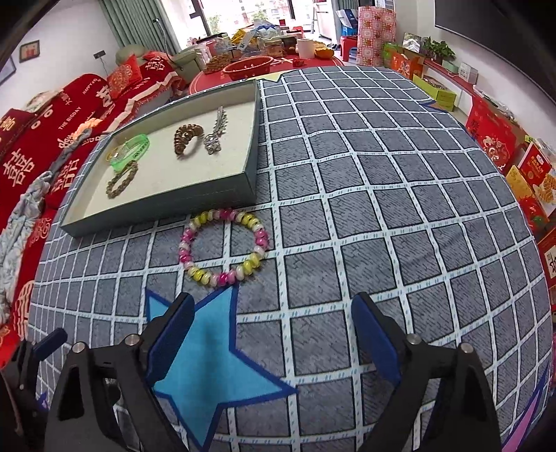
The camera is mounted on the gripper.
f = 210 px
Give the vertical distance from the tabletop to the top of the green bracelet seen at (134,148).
2.0 cm
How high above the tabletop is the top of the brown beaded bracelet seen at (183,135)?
2.1 cm
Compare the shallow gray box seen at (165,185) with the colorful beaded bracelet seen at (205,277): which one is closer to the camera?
the colorful beaded bracelet
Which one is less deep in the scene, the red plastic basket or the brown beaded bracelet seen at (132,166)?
the brown beaded bracelet
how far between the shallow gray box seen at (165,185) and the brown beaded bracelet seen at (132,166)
9.4 cm
